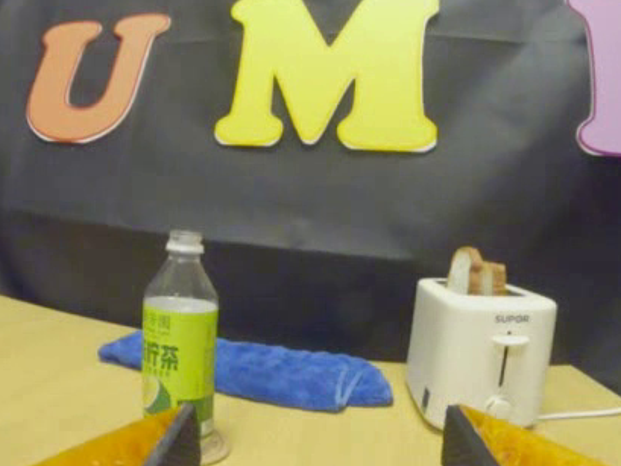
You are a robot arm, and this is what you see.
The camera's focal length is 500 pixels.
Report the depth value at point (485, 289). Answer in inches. 20 in.
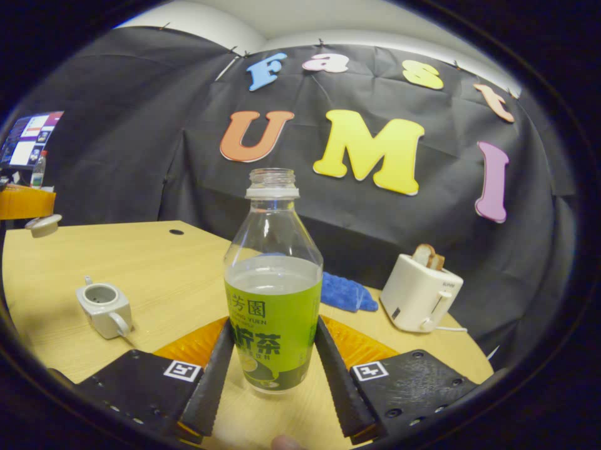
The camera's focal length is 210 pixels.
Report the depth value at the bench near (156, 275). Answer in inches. 13 in.
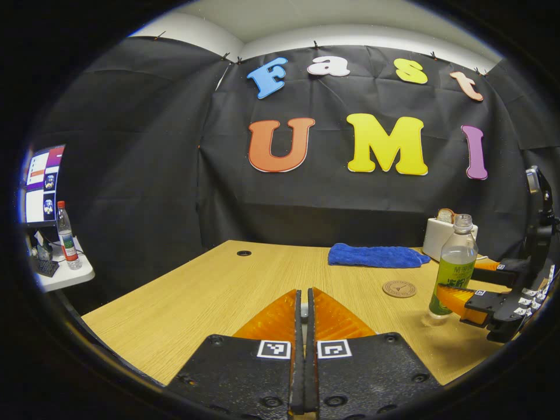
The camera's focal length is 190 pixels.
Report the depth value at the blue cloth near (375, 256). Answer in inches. 21 in.
